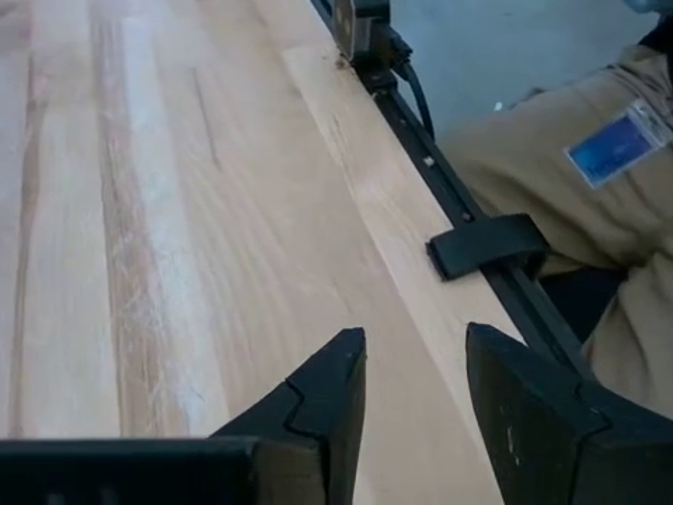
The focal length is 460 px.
Depth to the point at (456, 324), please. (in mm) Roughly is fine. Tell me briefly. Its depth is about 222 mm.
Check if the point at (541, 105) is closer to camera than the point at (617, 34). Yep.
Give the depth of the point at (649, 162) relative to the camera. (in mm) Roughly is fine. Tell me briefly. Roughly 526 mm from the viewpoint.
Does the point at (370, 344) lie farther from the camera than the point at (180, 128)? Nope.
